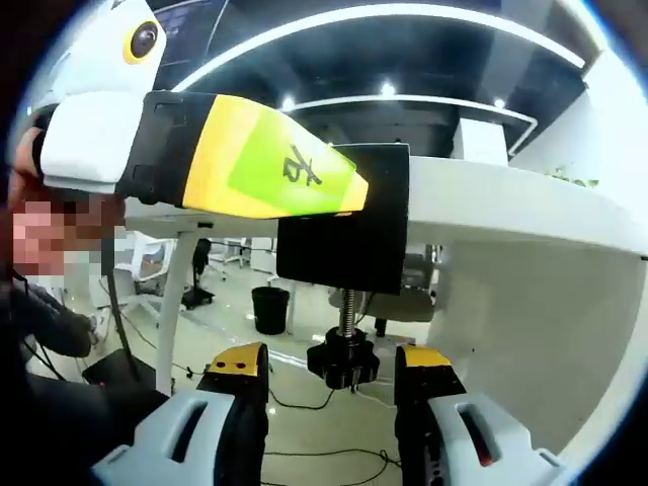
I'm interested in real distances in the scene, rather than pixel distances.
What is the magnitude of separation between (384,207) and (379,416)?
919mm

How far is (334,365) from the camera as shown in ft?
0.284

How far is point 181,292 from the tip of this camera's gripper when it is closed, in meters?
0.592

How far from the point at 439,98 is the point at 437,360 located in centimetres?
332.1

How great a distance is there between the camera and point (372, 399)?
0.742m

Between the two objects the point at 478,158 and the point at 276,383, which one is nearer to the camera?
the point at 276,383

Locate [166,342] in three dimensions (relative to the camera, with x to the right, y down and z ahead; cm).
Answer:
(-52.1, 30.9, 45.7)

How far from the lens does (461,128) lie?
242.6cm

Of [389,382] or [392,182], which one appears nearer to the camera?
[392,182]

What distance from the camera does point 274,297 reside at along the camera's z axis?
4.437 feet

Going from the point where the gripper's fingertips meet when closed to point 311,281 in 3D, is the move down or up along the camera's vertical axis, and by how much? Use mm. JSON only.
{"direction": "up", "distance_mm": 41}

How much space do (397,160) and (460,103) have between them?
3369mm

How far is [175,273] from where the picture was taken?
19.08 inches

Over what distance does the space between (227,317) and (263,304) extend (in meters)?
0.427

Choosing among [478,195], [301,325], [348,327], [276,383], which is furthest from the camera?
[301,325]

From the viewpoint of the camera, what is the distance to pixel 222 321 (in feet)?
4.425

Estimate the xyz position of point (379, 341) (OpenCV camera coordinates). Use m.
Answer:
(0.272, 0.596, 1.183)

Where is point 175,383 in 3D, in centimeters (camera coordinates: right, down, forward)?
(-70.8, 62.4, 59.7)

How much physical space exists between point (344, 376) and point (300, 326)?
1518 millimetres

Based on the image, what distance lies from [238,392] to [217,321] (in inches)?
63.20

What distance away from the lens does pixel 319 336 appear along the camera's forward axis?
4.416 ft

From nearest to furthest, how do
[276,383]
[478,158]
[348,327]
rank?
[348,327]
[276,383]
[478,158]

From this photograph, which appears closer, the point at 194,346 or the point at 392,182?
the point at 392,182

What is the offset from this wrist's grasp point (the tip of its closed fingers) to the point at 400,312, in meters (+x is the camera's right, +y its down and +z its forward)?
(0.274, 0.242, 0.733)

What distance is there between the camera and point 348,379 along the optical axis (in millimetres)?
85

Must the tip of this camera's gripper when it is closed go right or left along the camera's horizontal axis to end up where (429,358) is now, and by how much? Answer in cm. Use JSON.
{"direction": "right", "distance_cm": 3.2}

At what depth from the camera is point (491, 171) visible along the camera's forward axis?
57 mm
